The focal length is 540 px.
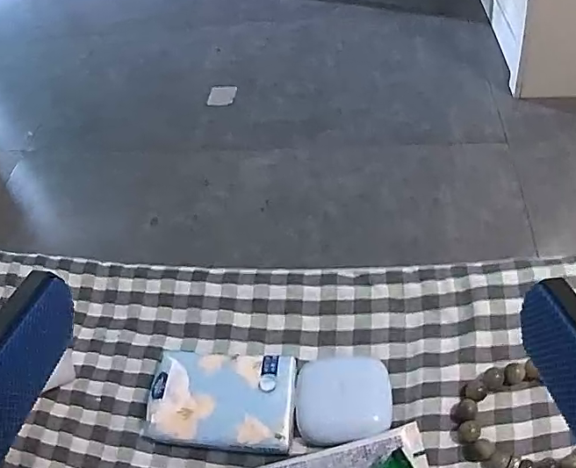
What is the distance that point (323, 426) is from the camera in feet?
0.861

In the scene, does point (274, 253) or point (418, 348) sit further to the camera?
point (274, 253)

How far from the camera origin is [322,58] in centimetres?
140.7

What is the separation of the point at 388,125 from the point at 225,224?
44.0cm

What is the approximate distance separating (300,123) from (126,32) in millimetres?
802

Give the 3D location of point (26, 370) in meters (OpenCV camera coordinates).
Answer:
(-0.047, 0.027, 0.089)

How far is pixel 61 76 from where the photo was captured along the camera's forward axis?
5.008 feet

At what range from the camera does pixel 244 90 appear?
135.2 centimetres

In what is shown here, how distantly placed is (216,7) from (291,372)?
164.3cm

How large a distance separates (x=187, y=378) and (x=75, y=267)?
5.18 inches

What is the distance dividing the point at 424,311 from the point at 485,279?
0.041 meters

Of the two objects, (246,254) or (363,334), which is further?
(246,254)

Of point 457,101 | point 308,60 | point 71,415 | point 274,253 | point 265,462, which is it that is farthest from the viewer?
point 308,60

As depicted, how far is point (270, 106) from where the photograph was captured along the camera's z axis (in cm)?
129.5

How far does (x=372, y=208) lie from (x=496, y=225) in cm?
24.3

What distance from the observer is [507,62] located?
1284mm

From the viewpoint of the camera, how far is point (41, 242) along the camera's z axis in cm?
109.2

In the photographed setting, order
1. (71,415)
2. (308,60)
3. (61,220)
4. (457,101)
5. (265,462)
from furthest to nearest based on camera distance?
(308,60) → (457,101) → (61,220) → (71,415) → (265,462)

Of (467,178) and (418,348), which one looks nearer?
(418,348)

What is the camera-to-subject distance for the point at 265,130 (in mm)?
1241

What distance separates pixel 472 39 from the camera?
1.396m

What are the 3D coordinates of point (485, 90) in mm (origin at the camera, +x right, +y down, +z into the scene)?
(490, -342, 1244)

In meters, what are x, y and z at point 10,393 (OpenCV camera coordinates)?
(-0.047, 0.030, 0.083)
